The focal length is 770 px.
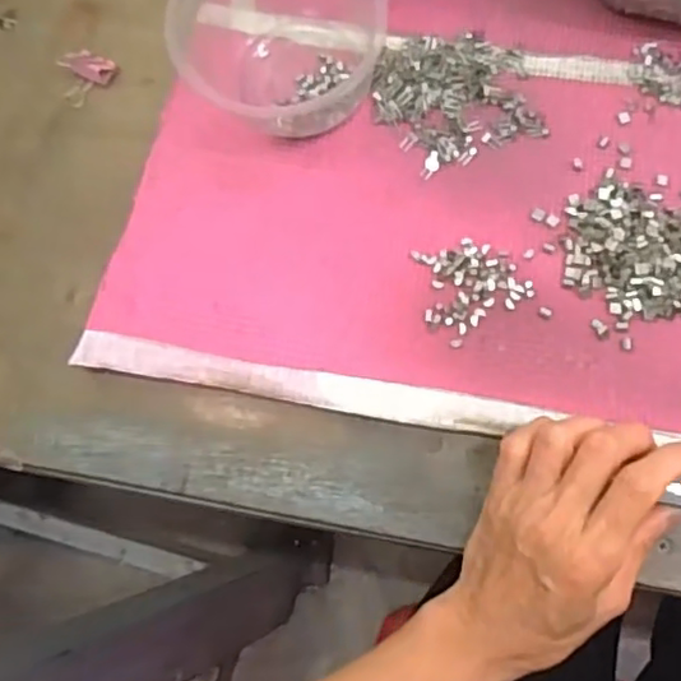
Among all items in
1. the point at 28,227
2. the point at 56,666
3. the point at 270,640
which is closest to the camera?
the point at 28,227

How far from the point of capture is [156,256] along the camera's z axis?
45.8 cm

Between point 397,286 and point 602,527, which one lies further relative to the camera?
point 397,286

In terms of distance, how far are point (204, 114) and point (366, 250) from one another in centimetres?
13.0

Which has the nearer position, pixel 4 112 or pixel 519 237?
pixel 519 237

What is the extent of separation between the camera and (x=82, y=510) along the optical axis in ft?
3.444

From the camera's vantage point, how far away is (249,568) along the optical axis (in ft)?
3.248

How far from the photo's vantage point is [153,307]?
449 mm

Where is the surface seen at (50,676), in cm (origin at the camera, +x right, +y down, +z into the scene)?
(-21.4, 25.8, 65.3)

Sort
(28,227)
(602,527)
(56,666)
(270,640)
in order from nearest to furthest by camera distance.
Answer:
(602,527), (28,227), (56,666), (270,640)

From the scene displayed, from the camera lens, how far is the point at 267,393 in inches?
16.89

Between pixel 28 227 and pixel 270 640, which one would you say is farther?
pixel 270 640

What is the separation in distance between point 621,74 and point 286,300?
0.797 feet

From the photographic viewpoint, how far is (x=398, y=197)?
1.457ft

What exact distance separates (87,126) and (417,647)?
362 mm

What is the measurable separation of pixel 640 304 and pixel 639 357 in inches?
1.17

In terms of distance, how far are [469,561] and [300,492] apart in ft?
0.322

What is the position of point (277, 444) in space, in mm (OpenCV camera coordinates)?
(-30, 55, 427)

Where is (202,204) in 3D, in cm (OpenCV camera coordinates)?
(-7.5, -7.9, 46.2)

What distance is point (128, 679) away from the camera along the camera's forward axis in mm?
752

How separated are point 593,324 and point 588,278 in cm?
2.6

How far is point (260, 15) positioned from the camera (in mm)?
491

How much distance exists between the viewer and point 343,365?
0.418 m
